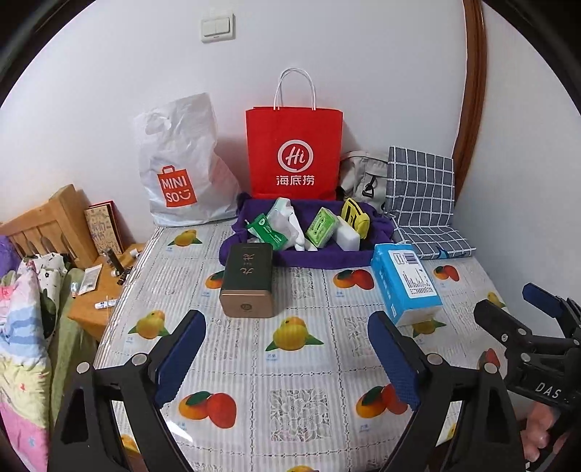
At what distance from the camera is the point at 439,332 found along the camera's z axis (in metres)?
0.320

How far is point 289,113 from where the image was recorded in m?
0.434

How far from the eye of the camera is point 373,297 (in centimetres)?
39.1

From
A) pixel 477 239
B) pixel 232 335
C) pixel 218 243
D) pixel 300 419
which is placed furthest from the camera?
pixel 477 239

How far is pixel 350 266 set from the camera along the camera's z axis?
0.444 m

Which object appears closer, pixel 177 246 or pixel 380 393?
pixel 380 393

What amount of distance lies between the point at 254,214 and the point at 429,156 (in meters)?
0.512

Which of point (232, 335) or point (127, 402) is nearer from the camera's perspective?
point (127, 402)

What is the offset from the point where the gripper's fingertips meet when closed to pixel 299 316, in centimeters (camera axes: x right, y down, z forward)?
(2.1, 7.4, 23.1)

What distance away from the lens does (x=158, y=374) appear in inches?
2.41

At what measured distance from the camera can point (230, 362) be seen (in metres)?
0.294

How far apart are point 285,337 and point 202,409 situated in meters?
0.171

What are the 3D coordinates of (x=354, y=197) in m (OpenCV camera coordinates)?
(0.191, -0.154, 0.597)

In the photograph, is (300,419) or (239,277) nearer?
(300,419)

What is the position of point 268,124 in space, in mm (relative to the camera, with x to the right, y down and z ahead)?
(-42, -291, 449)

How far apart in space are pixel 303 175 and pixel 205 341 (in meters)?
0.437

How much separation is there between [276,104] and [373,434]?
721mm

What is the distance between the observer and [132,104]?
431 mm

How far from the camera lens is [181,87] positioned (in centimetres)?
43.5

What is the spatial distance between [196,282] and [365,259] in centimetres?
34.3

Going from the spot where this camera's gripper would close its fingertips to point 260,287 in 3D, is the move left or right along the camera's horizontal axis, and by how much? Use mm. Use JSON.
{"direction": "left", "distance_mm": 39}

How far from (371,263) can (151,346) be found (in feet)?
1.454

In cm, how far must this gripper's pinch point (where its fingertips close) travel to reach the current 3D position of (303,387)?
20.8

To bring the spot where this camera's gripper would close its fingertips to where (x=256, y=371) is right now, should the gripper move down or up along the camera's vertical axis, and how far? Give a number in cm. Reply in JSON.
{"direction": "down", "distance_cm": 13.7}

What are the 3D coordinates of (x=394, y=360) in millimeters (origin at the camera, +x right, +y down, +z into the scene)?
(46, 46, 78)

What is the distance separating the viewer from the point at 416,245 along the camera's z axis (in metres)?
0.465

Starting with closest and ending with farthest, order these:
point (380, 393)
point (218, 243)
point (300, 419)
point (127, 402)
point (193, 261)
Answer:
point (127, 402) < point (300, 419) < point (380, 393) < point (193, 261) < point (218, 243)
